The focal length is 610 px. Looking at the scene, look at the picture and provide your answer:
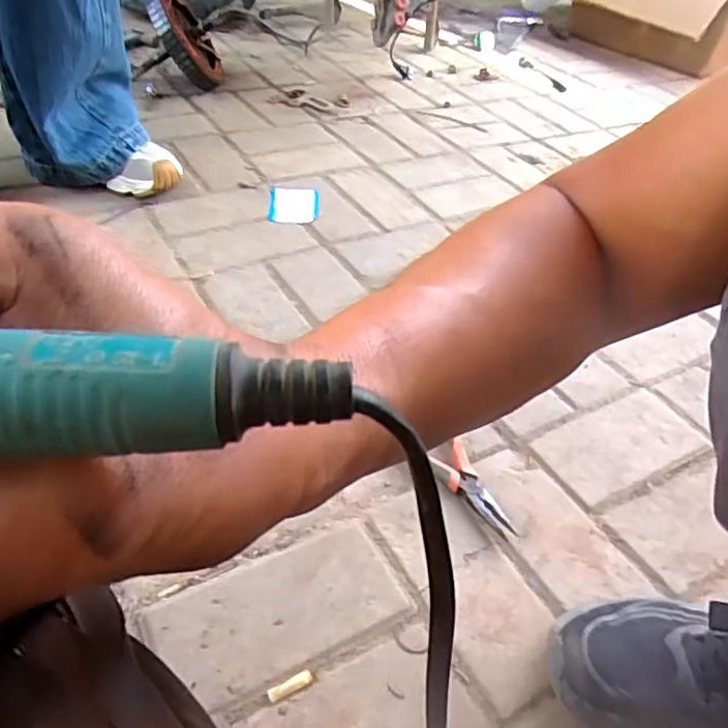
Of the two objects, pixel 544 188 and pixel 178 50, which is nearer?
pixel 544 188

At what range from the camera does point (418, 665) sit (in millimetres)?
465

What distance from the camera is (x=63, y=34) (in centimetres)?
73.5

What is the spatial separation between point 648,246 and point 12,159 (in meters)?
0.990

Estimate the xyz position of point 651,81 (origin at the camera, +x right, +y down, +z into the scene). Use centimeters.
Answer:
(71.3, -70.3, 155.0)

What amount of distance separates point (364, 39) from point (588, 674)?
1.658m

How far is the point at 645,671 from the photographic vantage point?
429 millimetres

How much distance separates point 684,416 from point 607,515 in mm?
185

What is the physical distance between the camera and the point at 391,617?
1.605ft

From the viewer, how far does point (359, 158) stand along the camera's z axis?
1.108m

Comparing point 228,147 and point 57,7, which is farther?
point 228,147

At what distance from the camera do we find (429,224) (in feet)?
3.117

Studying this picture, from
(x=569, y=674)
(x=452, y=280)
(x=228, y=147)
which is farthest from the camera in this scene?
(x=228, y=147)

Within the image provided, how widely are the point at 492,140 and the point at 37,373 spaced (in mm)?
1261

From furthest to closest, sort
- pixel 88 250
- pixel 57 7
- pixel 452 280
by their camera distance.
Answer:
pixel 57 7 → pixel 452 280 → pixel 88 250

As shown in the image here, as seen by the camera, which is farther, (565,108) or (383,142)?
(565,108)

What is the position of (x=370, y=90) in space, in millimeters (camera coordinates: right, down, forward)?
(14, -609, 1363)

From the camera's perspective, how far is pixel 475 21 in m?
1.847

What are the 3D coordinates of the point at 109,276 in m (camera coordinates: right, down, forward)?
(-0.047, -0.016, 0.110)

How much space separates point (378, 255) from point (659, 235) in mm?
625

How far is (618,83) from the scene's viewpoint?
1.530 metres

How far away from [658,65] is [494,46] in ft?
1.366

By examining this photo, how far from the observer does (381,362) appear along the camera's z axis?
17.3cm
